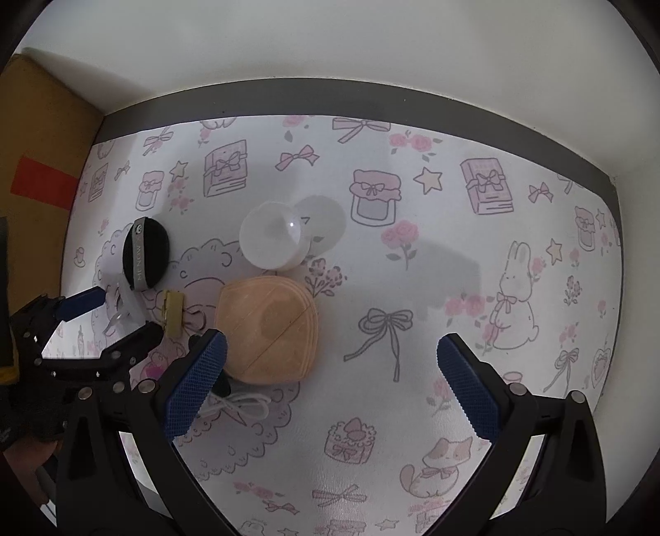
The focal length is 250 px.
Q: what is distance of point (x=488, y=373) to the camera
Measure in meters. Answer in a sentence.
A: I'd estimate 0.072 m.
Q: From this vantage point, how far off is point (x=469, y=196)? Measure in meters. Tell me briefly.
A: Roughly 0.137 m.
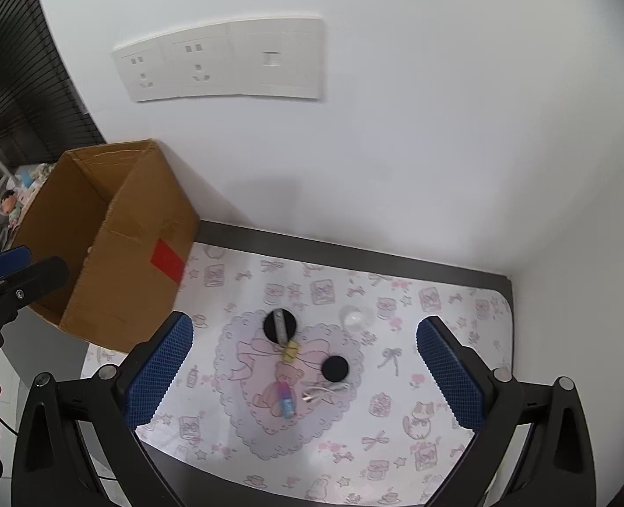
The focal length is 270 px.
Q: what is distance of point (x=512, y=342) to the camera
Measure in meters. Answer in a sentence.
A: I'd estimate 0.359 m.
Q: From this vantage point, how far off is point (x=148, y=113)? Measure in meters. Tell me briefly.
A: Roughly 0.264 m.
